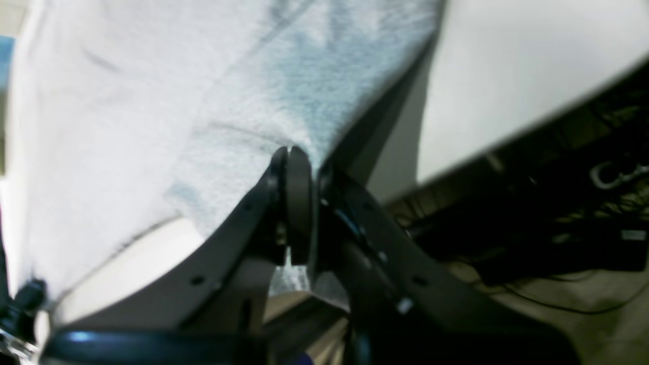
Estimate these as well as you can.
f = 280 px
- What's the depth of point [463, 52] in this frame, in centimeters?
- Roughly 11.5 cm
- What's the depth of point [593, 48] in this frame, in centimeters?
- Roughly 9.4 cm
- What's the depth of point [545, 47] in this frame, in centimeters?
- Roughly 10.1 cm
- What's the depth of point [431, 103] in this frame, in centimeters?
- Roughly 11.6 cm
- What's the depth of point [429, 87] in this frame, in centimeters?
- Roughly 11.6 cm
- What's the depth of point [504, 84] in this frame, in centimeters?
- Roughly 10.7 cm
